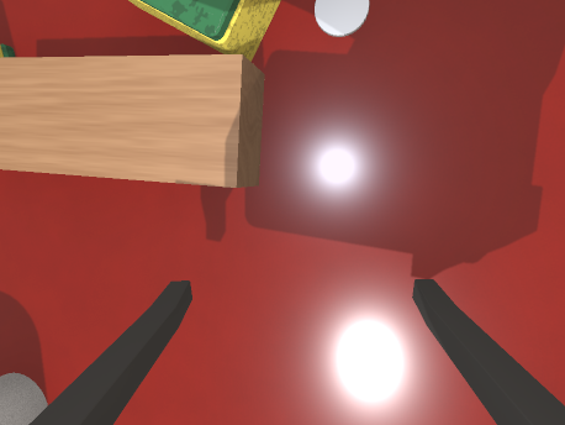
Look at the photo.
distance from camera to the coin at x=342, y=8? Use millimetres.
146 mm.
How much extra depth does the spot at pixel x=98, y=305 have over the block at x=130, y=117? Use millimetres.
51 mm.
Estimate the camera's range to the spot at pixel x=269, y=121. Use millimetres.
163 mm.
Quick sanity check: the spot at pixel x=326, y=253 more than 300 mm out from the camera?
No.
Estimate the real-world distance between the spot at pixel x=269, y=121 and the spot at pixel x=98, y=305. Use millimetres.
145 mm.
